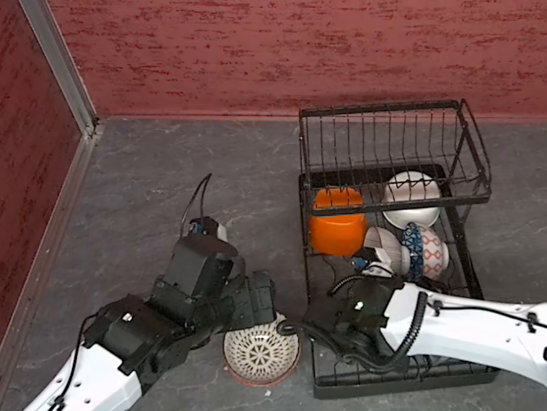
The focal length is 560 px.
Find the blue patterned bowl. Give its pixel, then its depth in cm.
(428, 252), 89.3 cm
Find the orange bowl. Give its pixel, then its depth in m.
(339, 234), 0.972 m
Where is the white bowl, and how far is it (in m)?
(425, 217), 1.011 m
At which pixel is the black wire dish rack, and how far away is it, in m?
(379, 186), 1.090 m
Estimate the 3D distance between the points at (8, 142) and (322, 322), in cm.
66.9
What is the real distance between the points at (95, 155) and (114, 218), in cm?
19.9
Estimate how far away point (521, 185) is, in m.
1.131
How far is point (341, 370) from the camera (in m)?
0.878
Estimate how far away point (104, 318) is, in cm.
53.8
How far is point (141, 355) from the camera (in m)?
0.512
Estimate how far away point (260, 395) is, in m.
0.858
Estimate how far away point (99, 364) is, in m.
0.504
